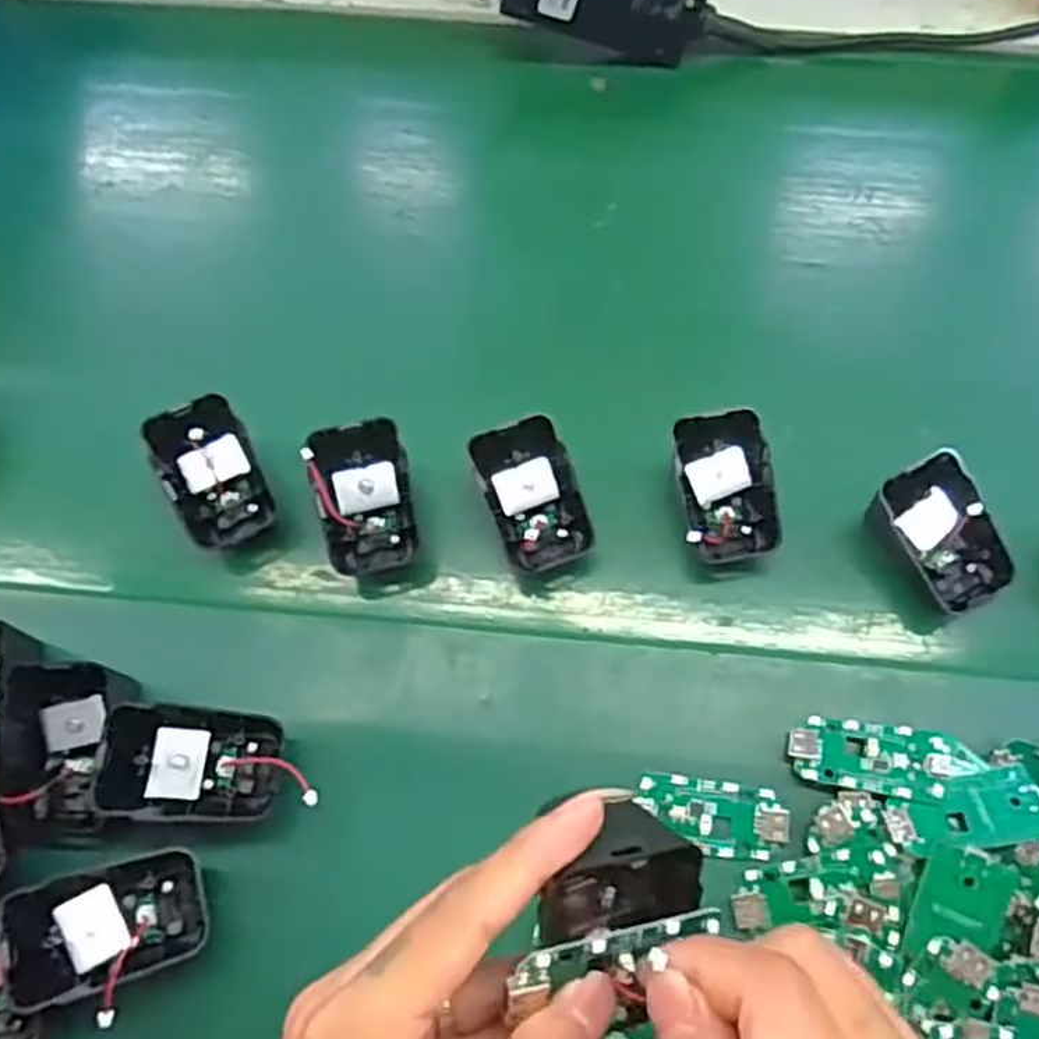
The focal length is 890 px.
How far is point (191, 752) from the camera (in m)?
0.35
